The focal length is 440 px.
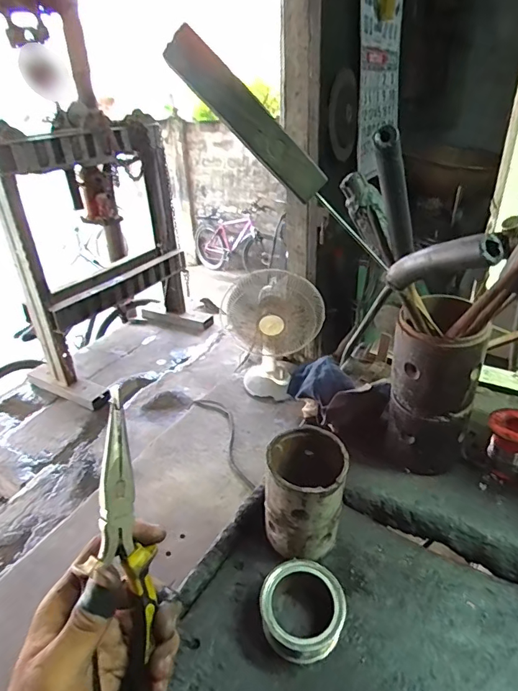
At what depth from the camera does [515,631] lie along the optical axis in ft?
1.144

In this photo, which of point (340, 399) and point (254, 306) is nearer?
point (340, 399)

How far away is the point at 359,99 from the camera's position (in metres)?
1.966

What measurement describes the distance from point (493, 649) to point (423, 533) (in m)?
0.113

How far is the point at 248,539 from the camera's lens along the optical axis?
16.30 inches

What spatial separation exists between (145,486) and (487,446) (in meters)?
1.392

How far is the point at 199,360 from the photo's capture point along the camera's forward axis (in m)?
2.944

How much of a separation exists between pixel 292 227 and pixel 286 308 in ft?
1.211

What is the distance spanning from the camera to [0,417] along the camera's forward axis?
2.535 metres

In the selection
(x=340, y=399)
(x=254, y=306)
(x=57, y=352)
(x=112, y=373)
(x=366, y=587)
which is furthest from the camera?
(x=112, y=373)

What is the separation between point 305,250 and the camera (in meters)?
1.955

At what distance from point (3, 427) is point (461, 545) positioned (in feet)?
8.552

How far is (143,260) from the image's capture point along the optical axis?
2.838m

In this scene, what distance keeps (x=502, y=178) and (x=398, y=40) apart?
225.3 centimetres

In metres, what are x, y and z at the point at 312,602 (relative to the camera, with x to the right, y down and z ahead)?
(0.045, 0.216, 0.371)

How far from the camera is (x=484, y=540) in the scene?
0.417 meters

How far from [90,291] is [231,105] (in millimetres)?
2321

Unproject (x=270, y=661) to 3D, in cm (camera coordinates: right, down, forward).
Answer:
(0.9, 24.4, 34.1)

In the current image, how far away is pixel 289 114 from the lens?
1.757m

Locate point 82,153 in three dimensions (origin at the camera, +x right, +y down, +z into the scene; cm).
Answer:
(-85.6, -93.5, 214.8)

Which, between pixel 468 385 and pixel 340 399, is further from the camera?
pixel 340 399

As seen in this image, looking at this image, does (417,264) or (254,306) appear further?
(254,306)

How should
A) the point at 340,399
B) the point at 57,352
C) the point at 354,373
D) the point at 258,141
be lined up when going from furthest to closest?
the point at 57,352
the point at 354,373
the point at 340,399
the point at 258,141
